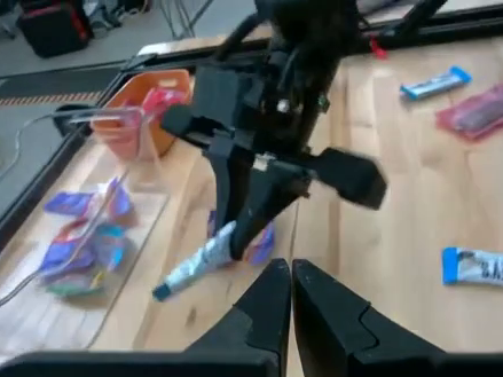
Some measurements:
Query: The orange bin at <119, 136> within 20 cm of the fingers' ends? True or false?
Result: false
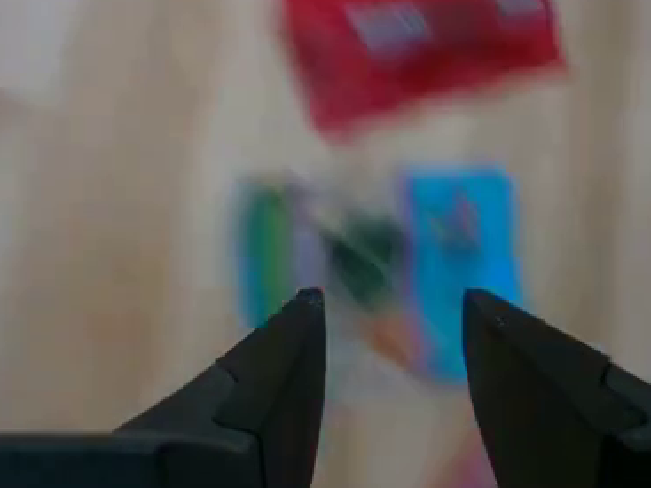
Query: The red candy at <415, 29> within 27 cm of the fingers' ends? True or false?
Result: true
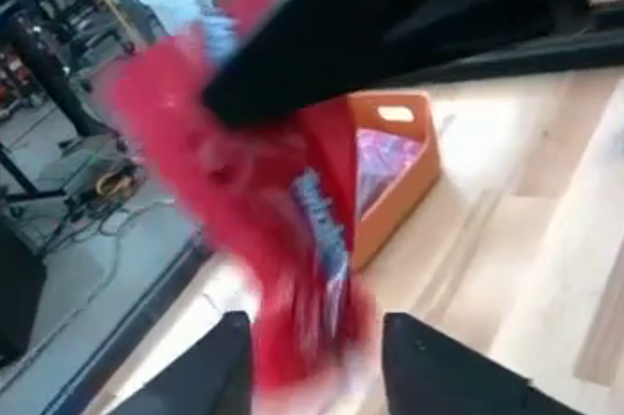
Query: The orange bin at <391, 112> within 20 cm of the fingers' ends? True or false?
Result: false
